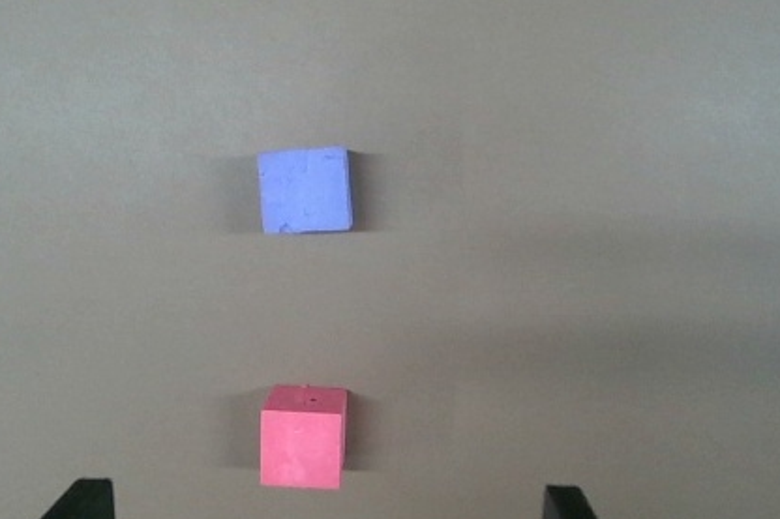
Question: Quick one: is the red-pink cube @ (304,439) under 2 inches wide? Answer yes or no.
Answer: no

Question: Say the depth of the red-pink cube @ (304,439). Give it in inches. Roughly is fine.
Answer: Close to 21 inches.

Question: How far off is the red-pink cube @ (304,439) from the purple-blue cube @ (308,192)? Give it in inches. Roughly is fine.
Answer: 7 inches or so.

